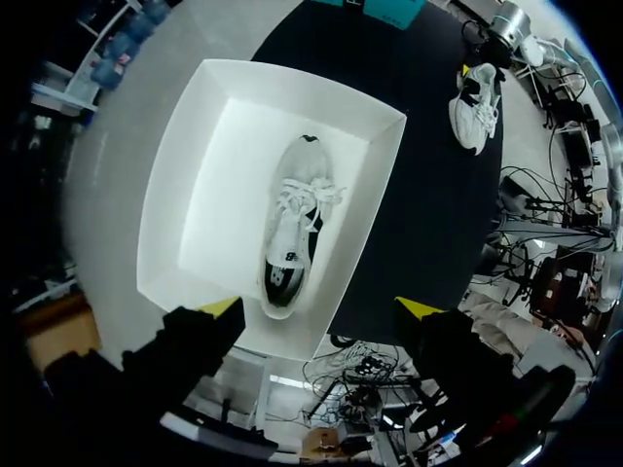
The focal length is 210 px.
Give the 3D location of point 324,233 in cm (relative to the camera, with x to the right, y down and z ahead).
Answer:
(1.6, 0.7, 38.0)

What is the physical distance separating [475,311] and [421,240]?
1.41 metres

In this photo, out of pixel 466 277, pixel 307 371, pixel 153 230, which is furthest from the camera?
pixel 307 371

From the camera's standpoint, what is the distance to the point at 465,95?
1.039 feet

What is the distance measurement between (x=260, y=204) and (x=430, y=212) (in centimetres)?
34.9

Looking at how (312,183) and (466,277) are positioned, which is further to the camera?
(466,277)

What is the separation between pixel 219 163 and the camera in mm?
347

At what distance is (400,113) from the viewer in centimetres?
22.2

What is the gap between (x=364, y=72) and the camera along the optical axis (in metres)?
0.34

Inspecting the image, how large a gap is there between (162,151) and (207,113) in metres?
0.12

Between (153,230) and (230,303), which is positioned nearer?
(230,303)

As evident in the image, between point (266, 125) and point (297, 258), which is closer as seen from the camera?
point (297, 258)

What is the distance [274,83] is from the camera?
244 mm

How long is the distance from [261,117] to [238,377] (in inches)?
62.75

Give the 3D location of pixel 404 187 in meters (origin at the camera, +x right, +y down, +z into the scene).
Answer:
(0.178, -0.085, 0.380)

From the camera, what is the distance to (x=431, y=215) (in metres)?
0.39

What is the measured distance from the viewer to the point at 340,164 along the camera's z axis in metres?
0.36

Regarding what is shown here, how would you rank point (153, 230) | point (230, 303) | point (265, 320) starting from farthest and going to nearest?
point (265, 320) > point (153, 230) > point (230, 303)

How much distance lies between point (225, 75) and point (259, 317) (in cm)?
41.6

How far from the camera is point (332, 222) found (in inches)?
14.90

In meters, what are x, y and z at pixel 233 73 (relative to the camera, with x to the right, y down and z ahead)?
(-0.126, -0.237, 0.226)

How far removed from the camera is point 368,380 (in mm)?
1297

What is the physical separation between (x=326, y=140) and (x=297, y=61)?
0.20 m
